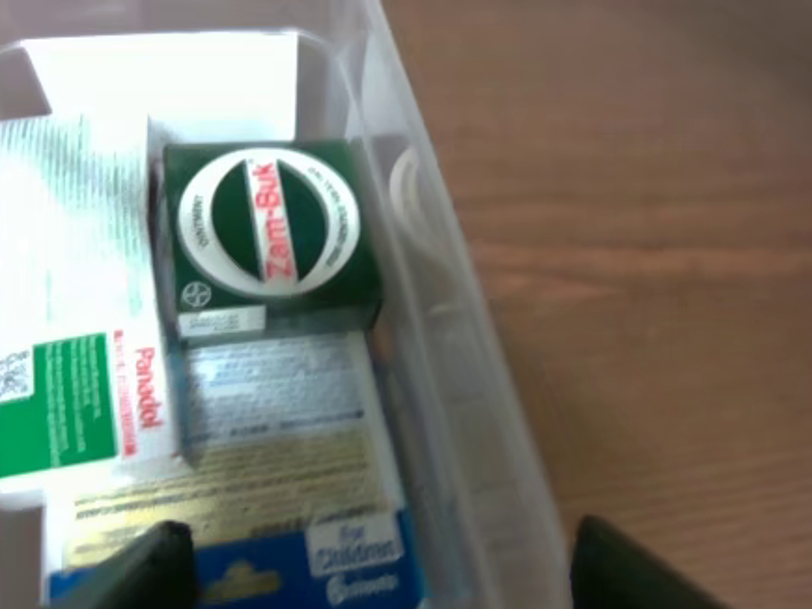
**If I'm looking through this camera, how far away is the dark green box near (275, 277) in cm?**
About 18.1 cm from the camera.

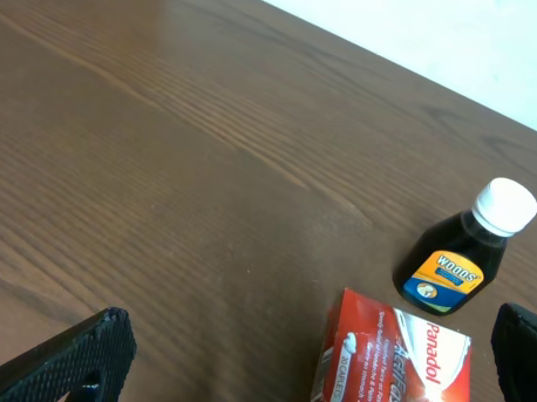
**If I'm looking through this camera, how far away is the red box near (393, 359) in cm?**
About 21.3 cm from the camera.

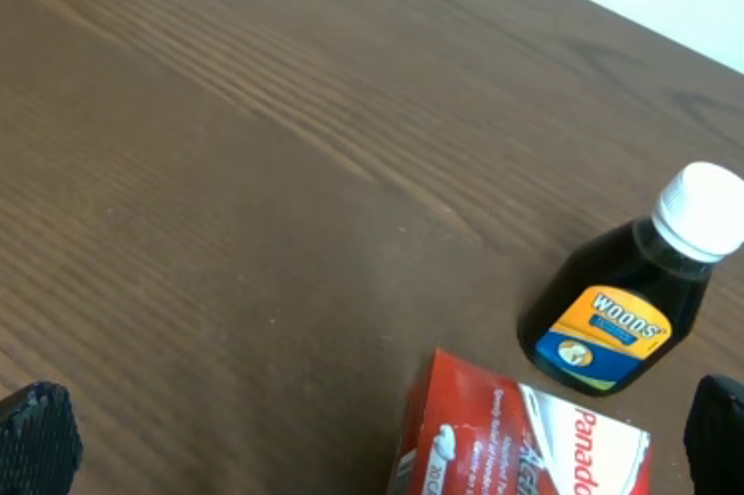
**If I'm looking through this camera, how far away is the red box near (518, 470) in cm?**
About 21.3 cm from the camera.

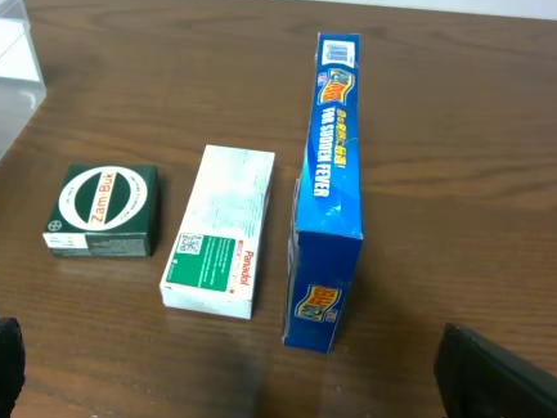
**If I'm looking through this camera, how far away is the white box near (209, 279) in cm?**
About 23.0 cm from the camera.

